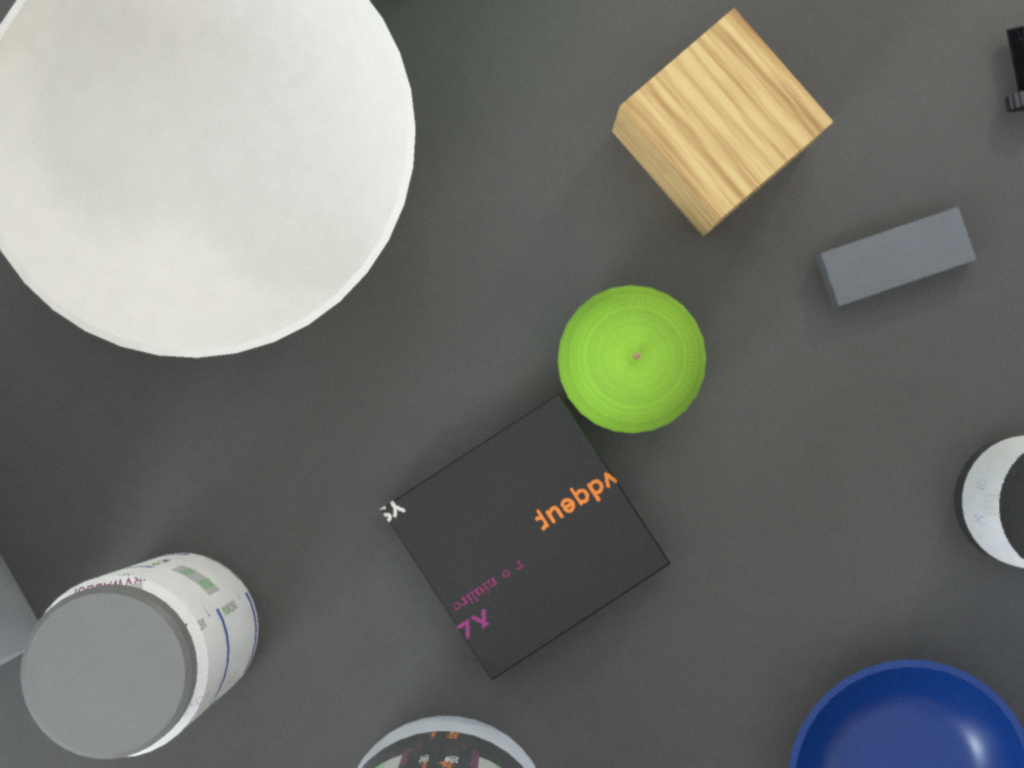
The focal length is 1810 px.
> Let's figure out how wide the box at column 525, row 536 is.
Around 88mm.
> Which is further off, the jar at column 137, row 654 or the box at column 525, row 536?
The box.
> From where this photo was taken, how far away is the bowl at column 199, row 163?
Around 775mm.
